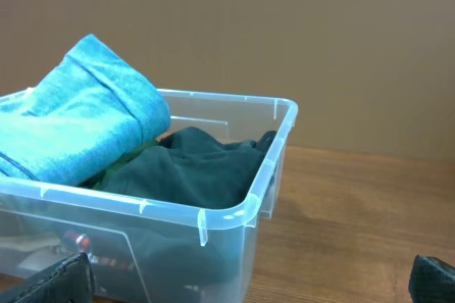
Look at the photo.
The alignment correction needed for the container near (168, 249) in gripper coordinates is 67 mm to the left and 94 mm down.
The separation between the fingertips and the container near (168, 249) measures 163 mm.
